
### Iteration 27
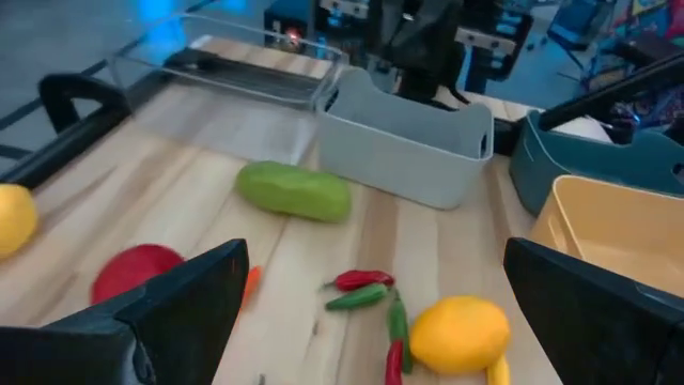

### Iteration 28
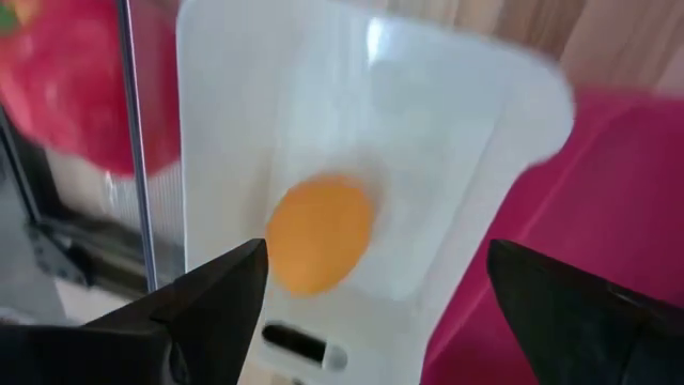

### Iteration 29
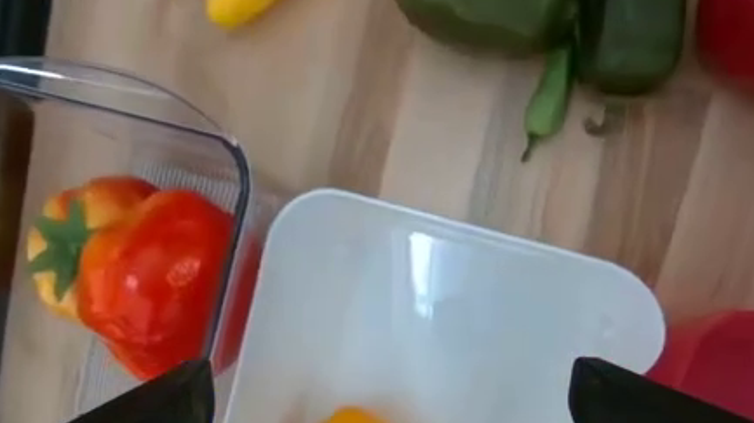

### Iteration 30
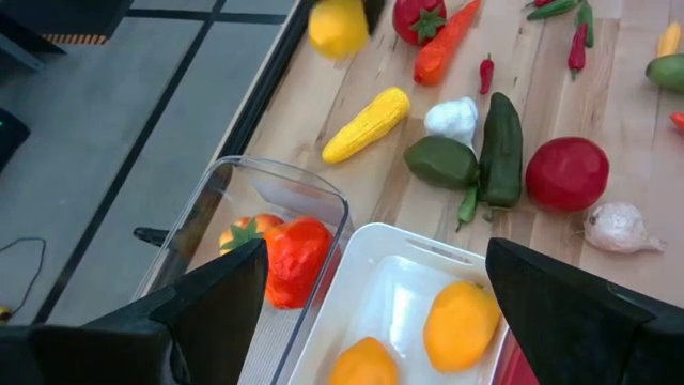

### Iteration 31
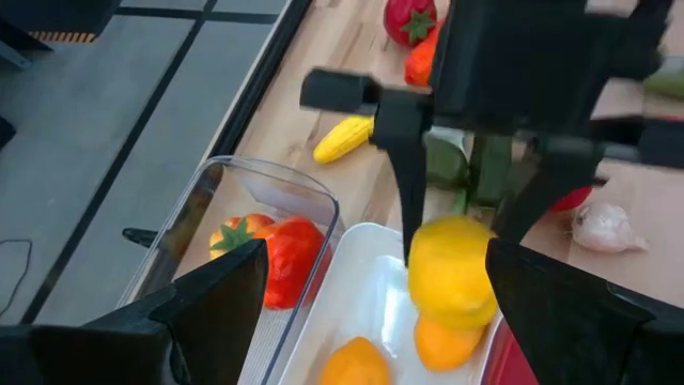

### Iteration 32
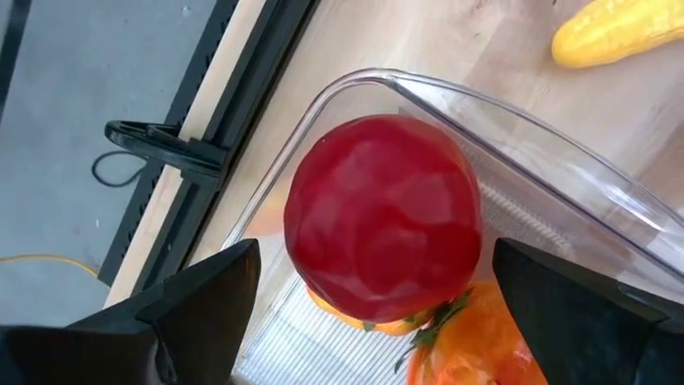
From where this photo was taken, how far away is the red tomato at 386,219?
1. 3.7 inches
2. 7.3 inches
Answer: 1
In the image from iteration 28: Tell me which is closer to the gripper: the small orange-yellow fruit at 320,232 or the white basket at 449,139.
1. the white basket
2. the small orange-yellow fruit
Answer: 2
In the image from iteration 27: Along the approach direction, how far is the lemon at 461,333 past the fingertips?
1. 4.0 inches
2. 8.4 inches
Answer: 1
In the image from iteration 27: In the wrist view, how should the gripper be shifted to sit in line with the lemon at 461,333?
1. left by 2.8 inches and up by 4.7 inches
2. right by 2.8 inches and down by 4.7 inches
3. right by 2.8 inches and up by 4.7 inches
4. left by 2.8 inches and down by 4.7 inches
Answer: 2
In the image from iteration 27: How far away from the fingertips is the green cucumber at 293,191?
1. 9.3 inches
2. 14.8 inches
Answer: 1
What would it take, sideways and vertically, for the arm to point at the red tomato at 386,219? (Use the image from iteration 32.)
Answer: Right by 0.0 inches and up by 0.7 inches.
